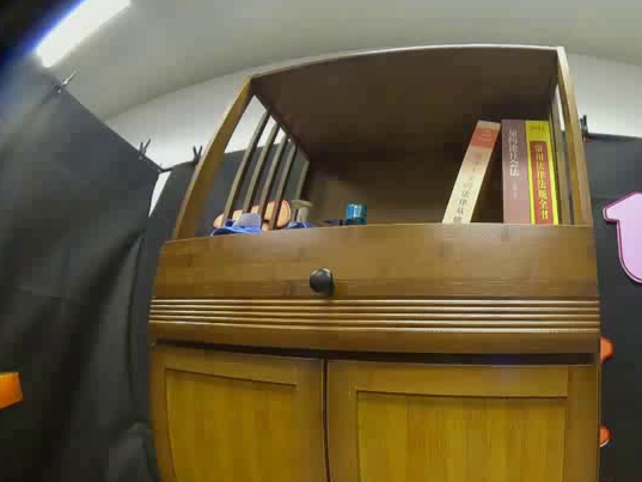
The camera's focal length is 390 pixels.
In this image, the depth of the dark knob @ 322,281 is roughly 17 inches.
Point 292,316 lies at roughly 17 inches from the camera.
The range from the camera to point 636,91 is 60 inches.
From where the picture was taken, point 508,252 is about 15 inches away.
